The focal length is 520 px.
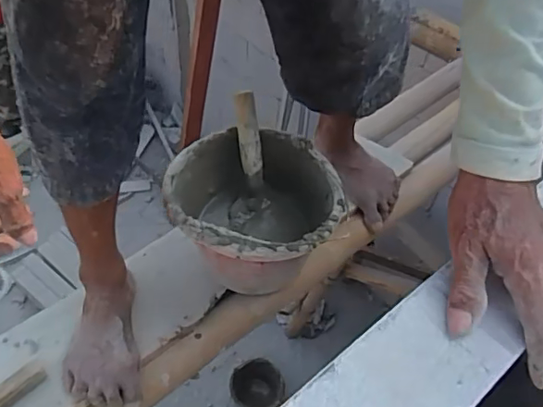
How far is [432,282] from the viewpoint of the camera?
0.37 metres

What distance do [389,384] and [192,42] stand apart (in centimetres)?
230.6

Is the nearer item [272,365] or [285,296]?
[285,296]

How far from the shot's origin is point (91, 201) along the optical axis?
0.60 m

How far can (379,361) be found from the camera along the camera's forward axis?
335mm

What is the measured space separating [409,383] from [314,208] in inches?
21.88

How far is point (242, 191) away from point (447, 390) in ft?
1.74

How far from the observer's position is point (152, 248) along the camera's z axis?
0.85 meters

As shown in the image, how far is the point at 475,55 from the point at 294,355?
2459 millimetres

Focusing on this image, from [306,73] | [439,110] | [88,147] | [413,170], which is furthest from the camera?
[439,110]

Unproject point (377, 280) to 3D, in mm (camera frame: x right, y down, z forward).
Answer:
(471, 342, 2303)

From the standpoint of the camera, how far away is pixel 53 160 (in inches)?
21.62

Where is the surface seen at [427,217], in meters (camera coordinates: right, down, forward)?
(0.621, 0.057, 2.065)

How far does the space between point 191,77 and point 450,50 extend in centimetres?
138.2

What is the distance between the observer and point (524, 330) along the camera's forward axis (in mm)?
342

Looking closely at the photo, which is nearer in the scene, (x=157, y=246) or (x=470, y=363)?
(x=470, y=363)

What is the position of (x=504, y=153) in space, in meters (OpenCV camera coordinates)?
(0.154, -0.033, 0.344)

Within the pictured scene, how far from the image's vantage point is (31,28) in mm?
430

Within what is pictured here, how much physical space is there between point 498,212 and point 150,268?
605 mm

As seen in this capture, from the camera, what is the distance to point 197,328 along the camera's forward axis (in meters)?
0.76

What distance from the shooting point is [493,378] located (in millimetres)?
330

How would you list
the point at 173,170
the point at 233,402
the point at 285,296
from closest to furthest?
the point at 173,170, the point at 285,296, the point at 233,402

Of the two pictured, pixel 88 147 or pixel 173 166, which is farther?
pixel 173 166
